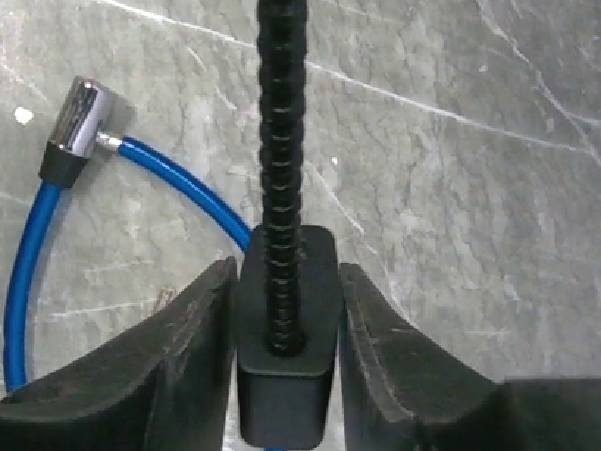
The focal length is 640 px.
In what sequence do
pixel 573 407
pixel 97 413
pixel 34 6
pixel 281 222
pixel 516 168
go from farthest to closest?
pixel 516 168, pixel 34 6, pixel 281 222, pixel 97 413, pixel 573 407

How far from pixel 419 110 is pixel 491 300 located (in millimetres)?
125

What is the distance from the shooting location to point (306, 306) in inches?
4.51

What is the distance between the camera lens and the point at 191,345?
0.096 metres

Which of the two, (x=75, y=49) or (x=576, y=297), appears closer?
(x=75, y=49)

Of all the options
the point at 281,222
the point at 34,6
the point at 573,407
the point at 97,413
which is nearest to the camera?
the point at 573,407

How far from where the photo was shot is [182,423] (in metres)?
0.088

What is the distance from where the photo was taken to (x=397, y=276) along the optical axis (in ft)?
1.277

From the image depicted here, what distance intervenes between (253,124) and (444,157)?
0.386 ft

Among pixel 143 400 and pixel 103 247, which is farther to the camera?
pixel 103 247

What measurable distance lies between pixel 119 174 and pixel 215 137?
0.060 meters

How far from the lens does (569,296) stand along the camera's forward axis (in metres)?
0.399

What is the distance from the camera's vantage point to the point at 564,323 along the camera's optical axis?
40.0cm

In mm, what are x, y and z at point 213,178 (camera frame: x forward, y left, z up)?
(377, 51, 28)

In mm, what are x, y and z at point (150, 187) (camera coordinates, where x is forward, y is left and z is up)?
(375, 88, 23)

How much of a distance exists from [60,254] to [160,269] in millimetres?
58

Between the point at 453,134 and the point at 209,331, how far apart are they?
0.309m

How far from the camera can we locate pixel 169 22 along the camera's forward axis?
0.370 m

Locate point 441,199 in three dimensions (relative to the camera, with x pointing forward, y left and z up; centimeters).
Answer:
(38.9, -8.6, 1.6)

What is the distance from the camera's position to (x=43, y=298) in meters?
0.373

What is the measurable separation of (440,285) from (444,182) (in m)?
0.063

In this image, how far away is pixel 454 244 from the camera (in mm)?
391

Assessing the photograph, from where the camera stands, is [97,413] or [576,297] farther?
[576,297]
